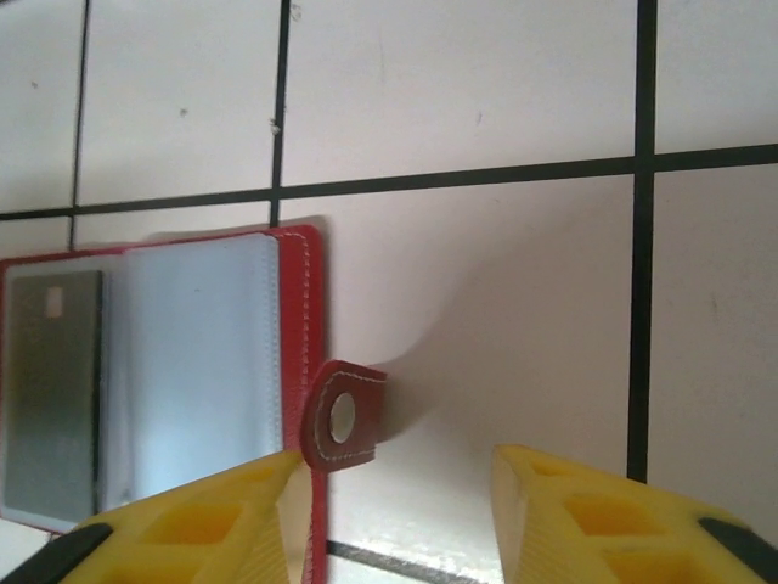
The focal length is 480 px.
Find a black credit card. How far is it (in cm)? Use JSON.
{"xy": [50, 406], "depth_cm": 17.5}
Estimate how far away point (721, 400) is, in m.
0.096
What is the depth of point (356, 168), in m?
0.135
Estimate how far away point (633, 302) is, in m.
0.104
